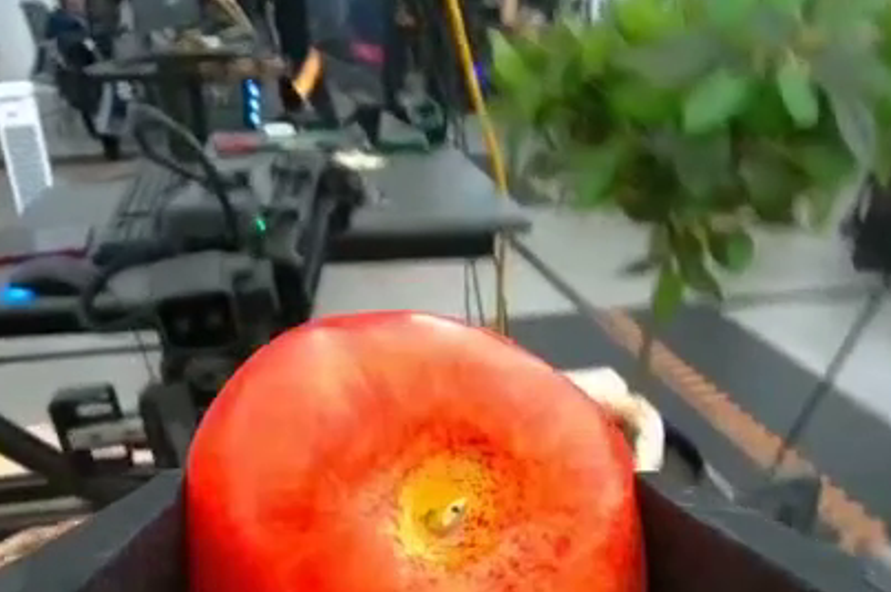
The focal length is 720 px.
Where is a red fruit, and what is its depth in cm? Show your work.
Position in the image: (414, 511)
Edges: (191, 540), (640, 540)
Apparent span = 640 − 191 = 449 px
Physical span ≈ 6.1 cm
Depth = focal length × physical span / apparent span = 720 × 6.1 / 449 = 9.8 cm
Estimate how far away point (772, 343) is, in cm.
271.0
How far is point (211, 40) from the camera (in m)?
3.48
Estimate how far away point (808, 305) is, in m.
3.01
